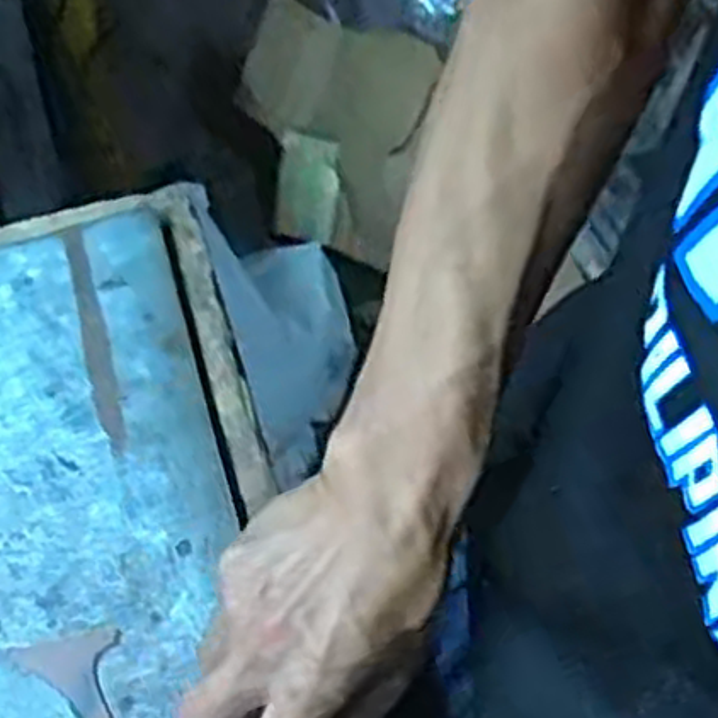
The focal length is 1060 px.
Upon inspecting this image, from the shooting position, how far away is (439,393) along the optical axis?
39.4 cm

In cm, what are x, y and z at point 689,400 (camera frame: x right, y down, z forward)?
(8.5, 1.2, 28.1)

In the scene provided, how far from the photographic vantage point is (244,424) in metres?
0.529

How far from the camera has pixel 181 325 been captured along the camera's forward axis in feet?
1.811

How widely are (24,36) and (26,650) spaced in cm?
139.9

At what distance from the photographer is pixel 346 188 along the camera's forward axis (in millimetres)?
1766

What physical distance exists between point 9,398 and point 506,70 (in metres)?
0.293

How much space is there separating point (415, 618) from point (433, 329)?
0.108 meters

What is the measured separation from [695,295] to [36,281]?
1.287 feet

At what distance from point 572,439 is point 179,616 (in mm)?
189

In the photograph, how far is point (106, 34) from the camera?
184.2 cm

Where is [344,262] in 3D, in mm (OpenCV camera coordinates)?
(-26, -150, 1800)

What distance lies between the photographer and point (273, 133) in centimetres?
172.0

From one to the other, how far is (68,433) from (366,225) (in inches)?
51.49

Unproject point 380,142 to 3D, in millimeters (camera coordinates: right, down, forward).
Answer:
(30, -329, 1753)

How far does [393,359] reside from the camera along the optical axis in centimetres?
40.9

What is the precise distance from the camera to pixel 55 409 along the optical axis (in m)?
0.531

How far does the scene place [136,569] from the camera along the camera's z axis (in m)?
0.480
